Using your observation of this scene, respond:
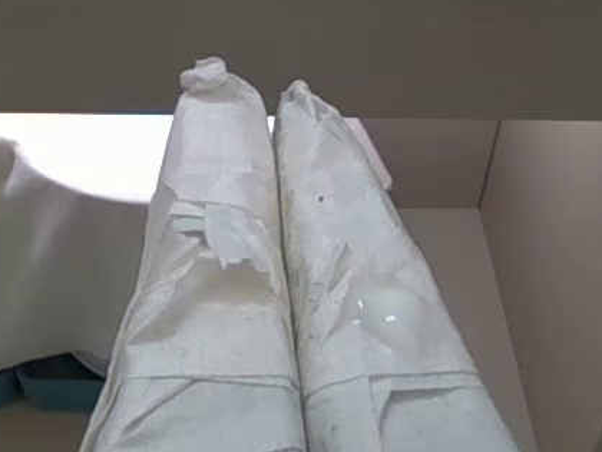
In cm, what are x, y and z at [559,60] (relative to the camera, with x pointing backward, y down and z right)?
(-43.5, -7.5, 11.5)

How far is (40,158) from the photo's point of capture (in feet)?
2.05

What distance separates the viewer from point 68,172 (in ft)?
2.04

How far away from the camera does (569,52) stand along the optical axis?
1.413 ft

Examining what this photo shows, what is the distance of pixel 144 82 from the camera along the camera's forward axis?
0.43 metres

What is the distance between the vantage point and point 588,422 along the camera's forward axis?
0.68 metres

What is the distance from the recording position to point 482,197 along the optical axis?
3.185 feet

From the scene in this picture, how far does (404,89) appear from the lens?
0.44m

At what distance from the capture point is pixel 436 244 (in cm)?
95.1

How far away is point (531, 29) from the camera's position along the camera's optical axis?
0.42m

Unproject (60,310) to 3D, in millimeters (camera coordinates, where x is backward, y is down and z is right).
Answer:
(-685, 63, -182)
